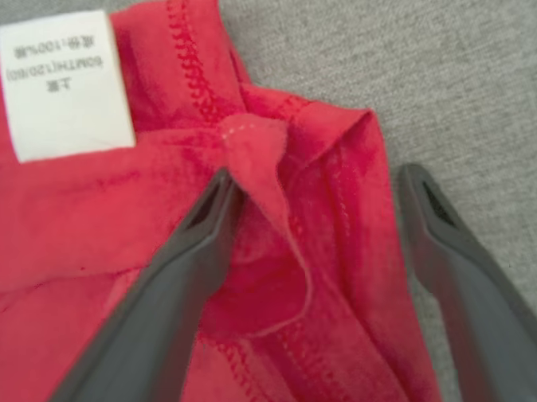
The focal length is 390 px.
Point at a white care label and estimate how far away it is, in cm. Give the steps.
Location: (64, 84)
Endpoints: (52, 16), (75, 154)
Size in pixels = sqrt((75 - 52)^2 + (154 - 16)^2) = 140 px
Actual size: about 3.4 cm
Depth = focal length * actual size / size in pixels = 390 * 3.4 / 140 = 9.5 cm
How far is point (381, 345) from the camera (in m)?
0.091
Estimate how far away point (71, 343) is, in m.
0.108
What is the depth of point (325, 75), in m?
0.102
